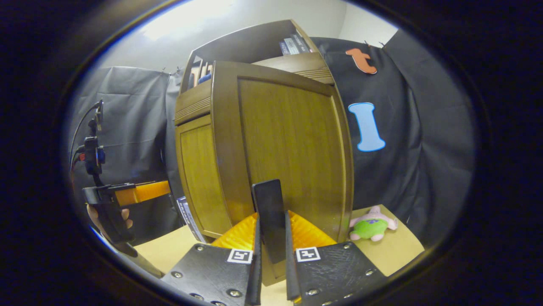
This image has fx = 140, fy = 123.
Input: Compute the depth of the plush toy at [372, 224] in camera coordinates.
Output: 351 millimetres
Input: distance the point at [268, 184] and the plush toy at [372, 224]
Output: 517 millimetres
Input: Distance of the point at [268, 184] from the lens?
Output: 132 millimetres
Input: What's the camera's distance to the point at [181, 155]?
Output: 407 millimetres
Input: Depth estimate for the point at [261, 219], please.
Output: 126 millimetres
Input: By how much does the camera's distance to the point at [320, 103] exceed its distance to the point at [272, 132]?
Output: 64 millimetres
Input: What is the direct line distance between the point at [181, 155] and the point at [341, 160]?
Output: 494 millimetres
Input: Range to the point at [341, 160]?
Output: 270 millimetres
